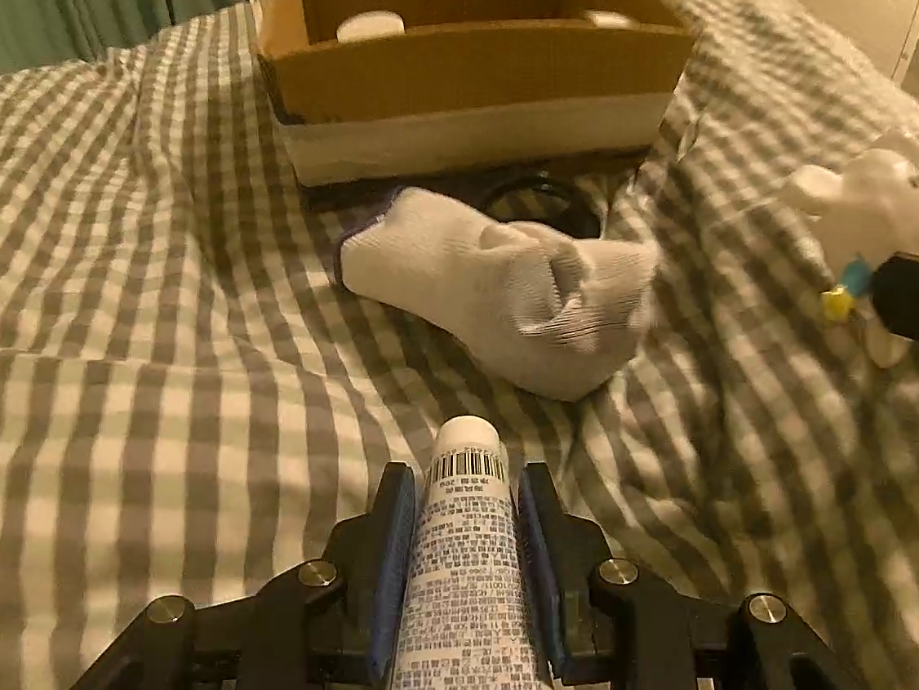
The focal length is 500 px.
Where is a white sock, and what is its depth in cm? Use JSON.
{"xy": [552, 310], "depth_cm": 16.2}
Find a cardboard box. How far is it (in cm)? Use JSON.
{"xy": [498, 70], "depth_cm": 20.9}
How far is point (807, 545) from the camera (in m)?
0.141
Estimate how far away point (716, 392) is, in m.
0.192
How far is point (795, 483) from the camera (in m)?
0.151
